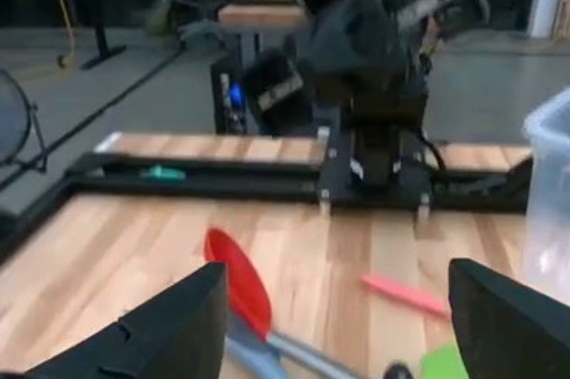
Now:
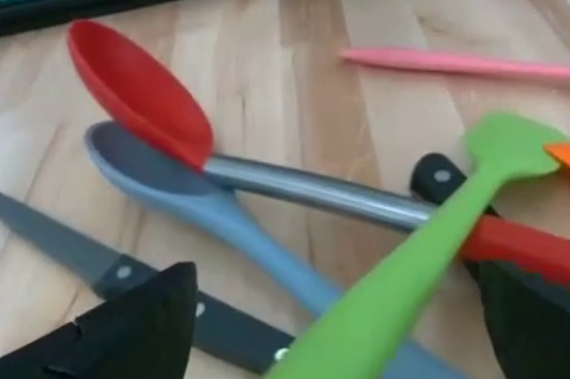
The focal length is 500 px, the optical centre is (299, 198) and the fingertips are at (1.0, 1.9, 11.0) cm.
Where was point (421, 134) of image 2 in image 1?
[400, 347]
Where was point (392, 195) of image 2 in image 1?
out of view
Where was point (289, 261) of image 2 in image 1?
out of view
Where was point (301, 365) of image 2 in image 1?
out of view
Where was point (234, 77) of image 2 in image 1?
[290, 274]
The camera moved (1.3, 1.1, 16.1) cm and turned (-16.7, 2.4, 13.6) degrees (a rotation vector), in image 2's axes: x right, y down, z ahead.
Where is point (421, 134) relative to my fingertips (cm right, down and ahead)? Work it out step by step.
In image 1: (400, 347)
Lens distortion: small
Corrected for the turn = (400, 347) rotated by (16.7, -2.4, -13.6) degrees = (389, 174)
Shift in y = 174 - 134 = 40 px
Pixels from centre = 174 - 198 = -24 px
Depth = (focal length * move down - pixels from centre * move ahead) / shift = (500 * 1.1 - (-24) * 16.1) / 40 = (550 - (-386.4)) / 40 = 936.4 / 40 = 23.4 cm
Right of the camera = (x - centre x) * depth / focal length = (421 - 299) * 23.4 / 500 = 5.7 cm
Down from the camera = (y - centre y) * depth / focal length = (134 - 198) * 23.4 / 500 = -3.0 cm
From the fingertips = (right, down, depth) - fingertips = (5.7, -3.0, 23.4) - (1.0, 1.9, 11.0) = (4.7, -4.9, 12.4) cm
Is that point where the fingertips would close? no
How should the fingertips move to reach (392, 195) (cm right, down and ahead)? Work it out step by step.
In image 1: out of view, so can't triangulate
Depth ≈ 18.2 cm
Right of the camera = (x - centre x) * depth / focal length = (392 - 299) * 18.2 / 500 = 3.4 cm
Down from the camera = (y - centre y) * depth / focal length = (195 - 198) * 18.2 / 500 = -0.1 cm
From the fingertips = (right, down, depth) - fingertips = (3.4, -0.1, 18.2) - (1.0, 1.9, 11.0) = (2.4, -2.0, 7.2) cm
Is that point where the fingertips would close? no
